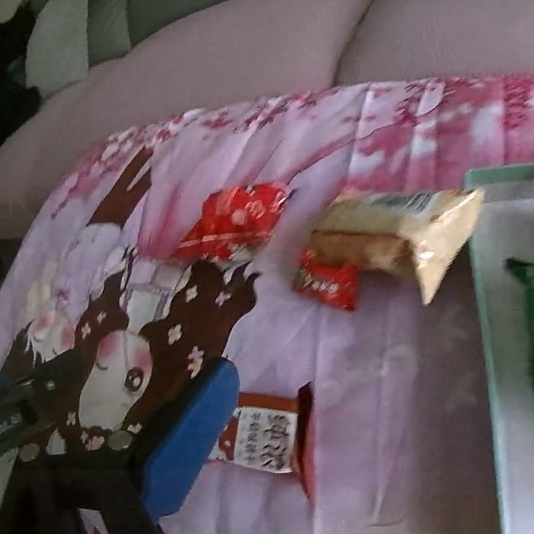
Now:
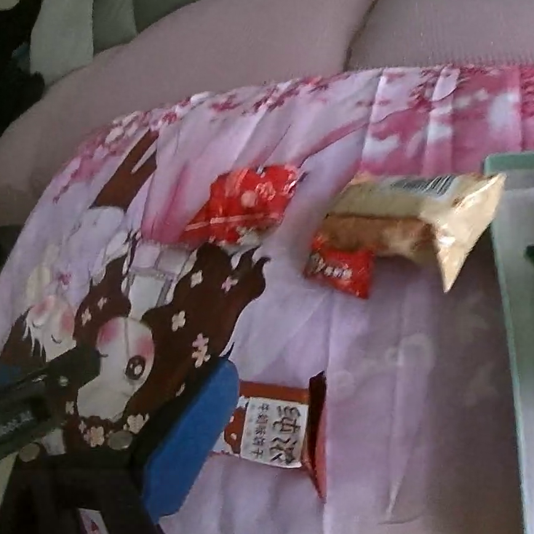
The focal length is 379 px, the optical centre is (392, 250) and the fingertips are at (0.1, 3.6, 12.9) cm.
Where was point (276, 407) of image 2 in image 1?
[267, 416]
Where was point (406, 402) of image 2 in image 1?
[390, 410]
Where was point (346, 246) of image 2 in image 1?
[332, 261]
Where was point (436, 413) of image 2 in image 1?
[418, 422]
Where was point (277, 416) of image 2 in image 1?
[268, 424]
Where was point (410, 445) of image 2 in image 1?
[395, 452]
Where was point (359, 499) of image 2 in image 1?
[347, 504]
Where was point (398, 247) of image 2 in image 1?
[380, 262]
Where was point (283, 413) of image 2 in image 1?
[273, 421]
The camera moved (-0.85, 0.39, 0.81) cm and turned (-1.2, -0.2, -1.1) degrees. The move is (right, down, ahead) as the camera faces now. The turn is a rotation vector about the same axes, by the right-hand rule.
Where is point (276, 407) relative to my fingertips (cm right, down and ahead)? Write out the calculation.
In image 1: (267, 416)
Lens distortion: too large to triangulate
Depth ≈ 16.0 cm
Right of the camera ≈ -5.4 cm
Down from the camera ≈ 7.3 cm
Offset = (right, down, depth) − fingertips = (-5.4, 7.3, 16.0) − (0.1, 3.6, 12.9) = (-5.5, 3.7, 3.1) cm
Between the fingers? no
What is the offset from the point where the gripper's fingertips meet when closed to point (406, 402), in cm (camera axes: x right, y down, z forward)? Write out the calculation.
In image 1: (390, 410)
Lens distortion: small
Corrected for the turn = (390, 410) rotated by (1.2, 0.2, 1.1) degrees = (388, 401)
Disparity in x = 388 − 406 = -18 px
Pixels from centre = 388 − 392 = -4 px
Depth = (focal length × move right − pixels from centre × move ahead) ÷ disparity = (379 × (-0.85) − (-4) × 0.81) ÷ (-18) = (-322.15 − (-3.24)) ÷ (-18) = -318.91 ÷ (-18) = 17.7 cm
Right of the camera ≈ 0.7 cm
Down from the camera ≈ 7.5 cm
Offset = (right, down, depth) − fingertips = (0.7, 7.5, 17.7) − (0.1, 3.6, 12.9) = (0.6, 3.9, 4.8) cm
Between the fingers? no
